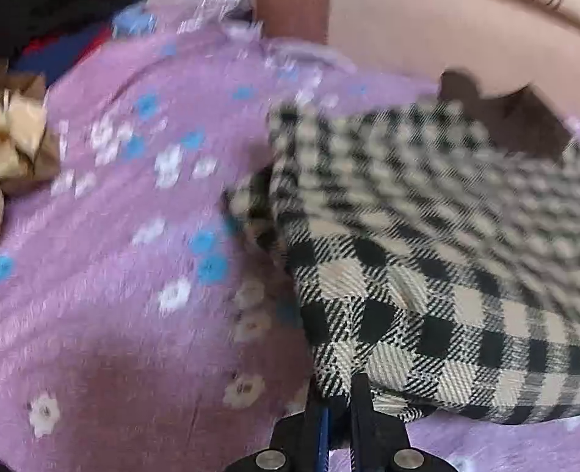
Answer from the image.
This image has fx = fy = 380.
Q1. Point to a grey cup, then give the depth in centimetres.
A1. No grey cup in this image

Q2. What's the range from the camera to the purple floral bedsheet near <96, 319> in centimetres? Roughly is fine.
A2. ~21 cm

